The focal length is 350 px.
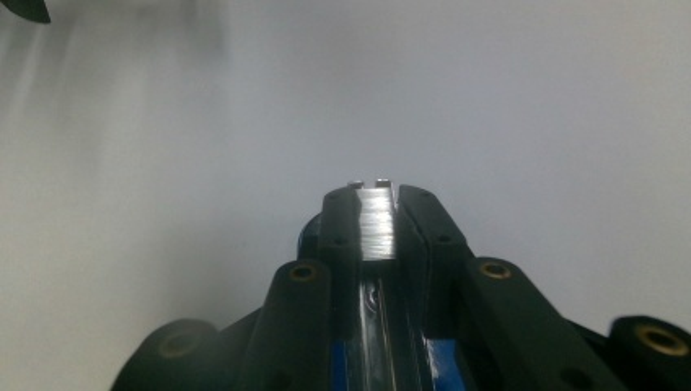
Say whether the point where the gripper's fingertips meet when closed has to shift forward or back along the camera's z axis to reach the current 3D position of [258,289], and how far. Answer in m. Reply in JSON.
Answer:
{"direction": "forward", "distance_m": 0.028}

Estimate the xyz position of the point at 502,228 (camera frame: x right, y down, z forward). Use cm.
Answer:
(6.6, 1.4, 14.7)

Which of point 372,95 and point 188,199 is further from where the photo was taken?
point 372,95

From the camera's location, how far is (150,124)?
188 millimetres

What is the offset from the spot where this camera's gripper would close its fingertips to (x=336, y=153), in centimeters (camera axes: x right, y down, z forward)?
(-1.3, -2.9, 5.9)

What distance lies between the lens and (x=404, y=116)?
0.18m

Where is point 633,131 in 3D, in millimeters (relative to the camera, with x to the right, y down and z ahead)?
(138, -31, 167)

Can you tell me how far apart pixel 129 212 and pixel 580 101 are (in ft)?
0.74

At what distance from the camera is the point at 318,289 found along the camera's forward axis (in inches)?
2.62

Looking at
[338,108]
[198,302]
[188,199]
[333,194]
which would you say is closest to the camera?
[333,194]

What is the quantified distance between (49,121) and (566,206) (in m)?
0.27

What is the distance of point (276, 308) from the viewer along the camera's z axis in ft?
0.20

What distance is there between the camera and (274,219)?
0.15 m

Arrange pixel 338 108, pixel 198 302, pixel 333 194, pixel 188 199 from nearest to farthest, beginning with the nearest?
pixel 333 194 < pixel 198 302 < pixel 188 199 < pixel 338 108

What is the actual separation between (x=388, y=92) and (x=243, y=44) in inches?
3.83

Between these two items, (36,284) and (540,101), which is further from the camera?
(540,101)

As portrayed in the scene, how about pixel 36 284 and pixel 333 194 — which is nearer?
pixel 333 194

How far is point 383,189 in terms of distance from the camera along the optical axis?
0.356 feet

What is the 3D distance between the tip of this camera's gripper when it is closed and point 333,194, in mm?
16

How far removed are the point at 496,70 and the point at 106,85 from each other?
22.2cm

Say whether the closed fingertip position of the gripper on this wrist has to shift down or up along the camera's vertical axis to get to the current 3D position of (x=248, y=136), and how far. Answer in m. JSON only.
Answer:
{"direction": "up", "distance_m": 0.039}

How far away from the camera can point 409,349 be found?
83 millimetres

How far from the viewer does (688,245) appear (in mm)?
139

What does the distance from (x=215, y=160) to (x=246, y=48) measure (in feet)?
0.28

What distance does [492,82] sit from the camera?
0.19 meters

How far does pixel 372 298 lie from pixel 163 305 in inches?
3.70

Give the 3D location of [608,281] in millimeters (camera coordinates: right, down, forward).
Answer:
(101, 32, 134)
